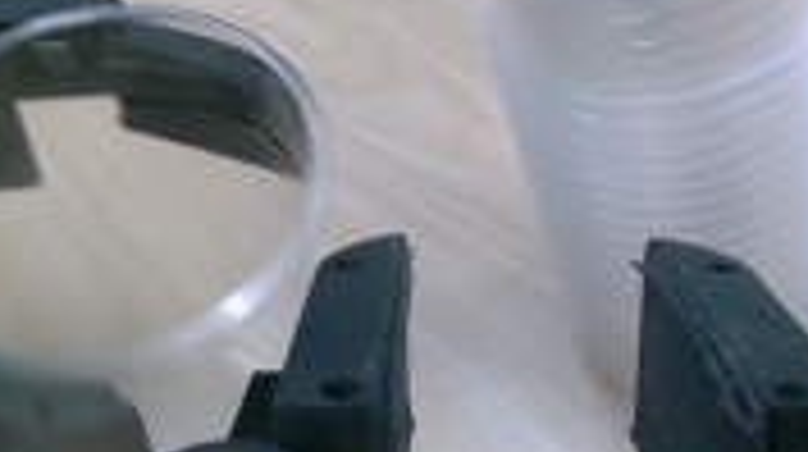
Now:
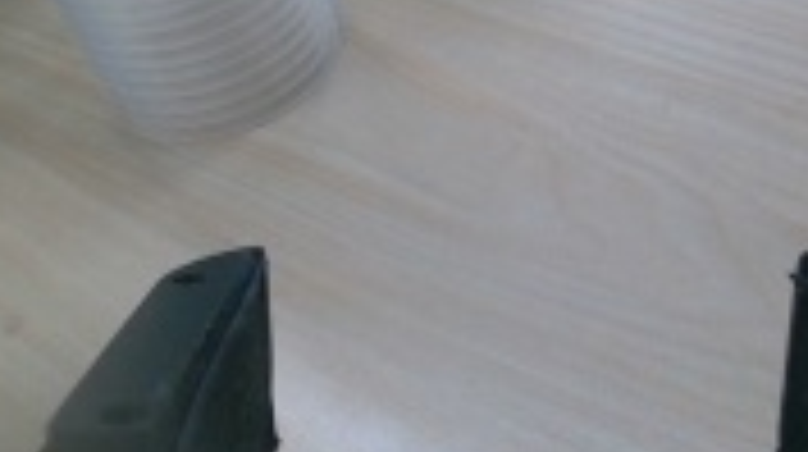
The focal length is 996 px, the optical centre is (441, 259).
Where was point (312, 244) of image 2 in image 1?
out of view
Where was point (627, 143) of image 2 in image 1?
out of view
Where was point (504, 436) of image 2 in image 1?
out of view
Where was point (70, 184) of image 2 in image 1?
[531, 422]
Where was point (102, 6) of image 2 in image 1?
[616, 267]
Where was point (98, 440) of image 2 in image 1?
on the gripper
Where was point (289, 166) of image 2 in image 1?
out of view
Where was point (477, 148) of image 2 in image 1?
out of view
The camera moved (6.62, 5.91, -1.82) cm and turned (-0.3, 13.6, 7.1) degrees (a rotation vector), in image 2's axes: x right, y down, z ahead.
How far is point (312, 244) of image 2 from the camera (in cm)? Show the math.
Match in image 1: out of view, so can't triangulate
Depth by eye: about 23.1 cm
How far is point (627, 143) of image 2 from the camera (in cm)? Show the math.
Match in image 1: out of view, so can't triangulate
Depth by eye: about 23.1 cm
